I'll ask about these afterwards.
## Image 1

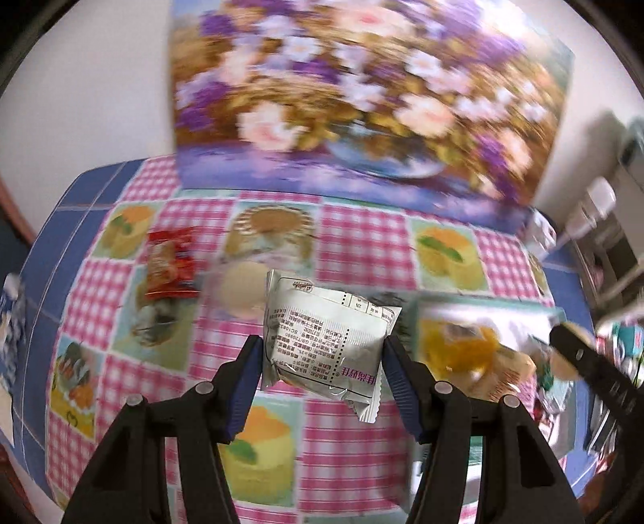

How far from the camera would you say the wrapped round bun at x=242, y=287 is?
Roughly 0.222 meters.
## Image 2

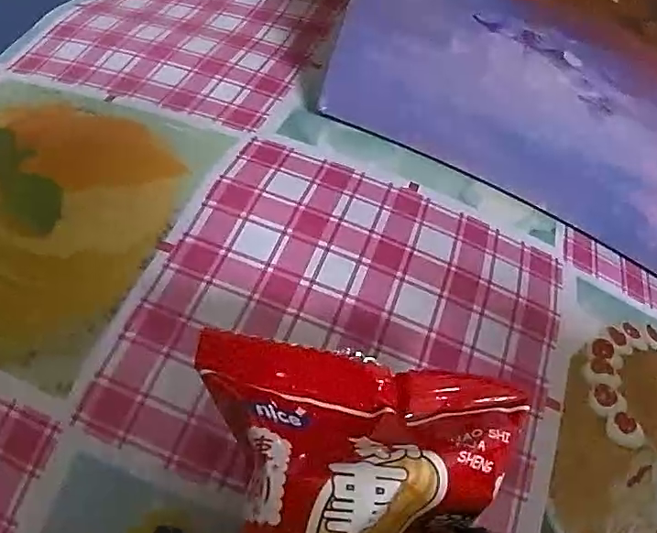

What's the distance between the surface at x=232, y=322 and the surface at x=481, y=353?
Roughly 0.076 meters in a straight line.
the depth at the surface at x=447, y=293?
I'd say 0.178 meters.
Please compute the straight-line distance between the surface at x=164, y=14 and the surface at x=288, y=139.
Straight line: 0.115 meters.
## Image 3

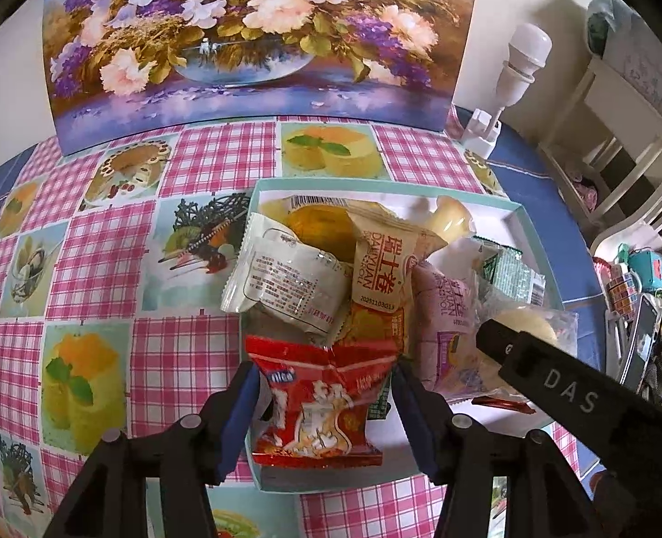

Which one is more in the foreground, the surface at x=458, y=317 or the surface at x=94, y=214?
Looks like the surface at x=458, y=317.
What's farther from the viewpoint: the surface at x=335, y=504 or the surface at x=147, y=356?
It's the surface at x=147, y=356.
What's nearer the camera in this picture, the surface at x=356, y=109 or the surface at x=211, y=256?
The closer one is the surface at x=211, y=256.
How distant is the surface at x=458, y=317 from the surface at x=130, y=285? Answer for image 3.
My estimate is 0.262 meters.
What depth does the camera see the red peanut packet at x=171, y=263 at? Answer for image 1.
I'd estimate 0.239 meters.
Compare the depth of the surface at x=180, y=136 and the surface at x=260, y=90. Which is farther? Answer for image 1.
The more distant is the surface at x=180, y=136.
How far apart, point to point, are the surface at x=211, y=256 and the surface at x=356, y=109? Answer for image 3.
About 0.267 meters.
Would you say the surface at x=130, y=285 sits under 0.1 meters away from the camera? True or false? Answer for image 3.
false
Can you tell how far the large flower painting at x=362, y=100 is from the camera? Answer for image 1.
Roughly 0.245 meters from the viewpoint.
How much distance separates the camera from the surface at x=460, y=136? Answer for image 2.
0.209 meters, roughly.
